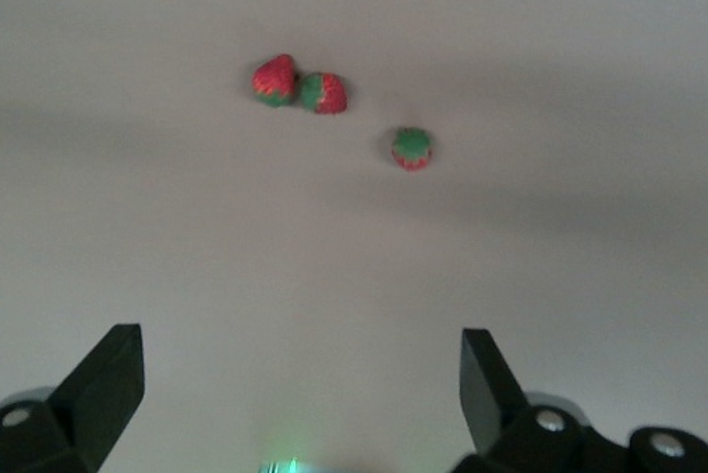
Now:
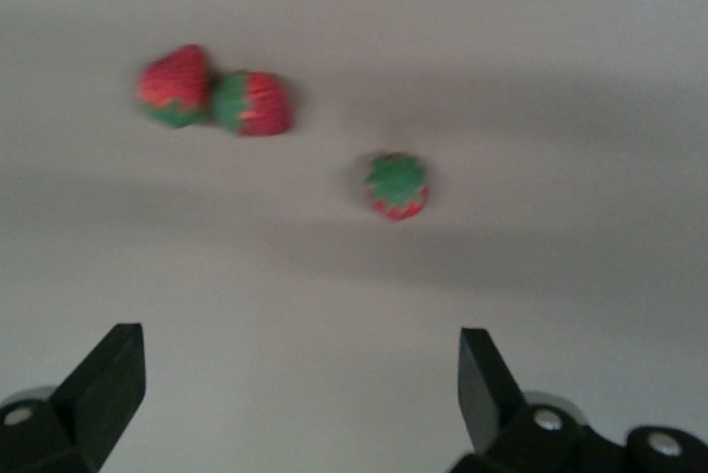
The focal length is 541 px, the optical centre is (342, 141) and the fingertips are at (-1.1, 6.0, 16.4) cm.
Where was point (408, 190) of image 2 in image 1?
[419, 151]
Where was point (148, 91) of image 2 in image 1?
[257, 85]
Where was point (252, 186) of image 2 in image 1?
[317, 146]
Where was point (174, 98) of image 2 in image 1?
[275, 89]
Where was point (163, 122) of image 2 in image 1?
[267, 104]
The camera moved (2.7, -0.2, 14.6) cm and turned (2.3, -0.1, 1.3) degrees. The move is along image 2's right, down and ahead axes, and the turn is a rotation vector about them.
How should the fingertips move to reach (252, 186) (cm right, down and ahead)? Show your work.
Match in image 1: (317, 146)
Lens distortion: small
With the camera's turn undone = (317, 146) rotated by (-2.3, 0.1, -1.3) degrees = (318, 168)
Disparity in x = 318 − 252 = 66 px
Pixels from centre = 318 − 342 = -24 px
Depth = (focal length × move right − pixels from centre × move ahead) / disparity = (541 × 2.7 − (-24) × 14.6) / 66 = (1460.7 − (-350.4)) / 66 = 1811.1 / 66 = 27.4 cm
Right of the camera = (x − centre x) × depth / focal length = (252 − 342) × 27.4 / 541 = -4.6 cm
Down from the camera = (y − centre y) × depth / focal length = (186 − 141) × 27.4 / 541 = 2.3 cm
Offset = (right, down, depth) − fingertips = (-4.6, 2.3, 27.4) − (-1.1, 6.0, 16.4) = (-3.5, -3.7, 11.0) cm
Between the fingers? no
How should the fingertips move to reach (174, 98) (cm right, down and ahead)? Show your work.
Match in image 1: (275, 89)
Lens distortion: small
With the camera's turn undone = (275, 89) rotated by (-2.3, 0.1, -1.3) degrees = (275, 112)
Disparity in x = 275 − 174 = 101 px
Pixels from centre = 275 − 342 = -67 px
Depth = (focal length × move right − pixels from centre × move ahead) / disparity = (541 × 2.7 − (-67) × 14.6) / 101 = (1460.7 − (-978.2)) / 101 = 2438.9 / 101 = 24.1 cm
Right of the camera = (x − centre x) × depth / focal length = (174 − 342) × 24.1 / 541 = -7.5 cm
Down from the camera = (y − centre y) × depth / focal length = (98 − 141) × 24.1 / 541 = -1.9 cm
Offset = (right, down, depth) − fingertips = (-7.5, -1.9, 24.1) − (-1.1, 6.0, 16.4) = (-6.4, -7.9, 7.7) cm
Between the fingers? no
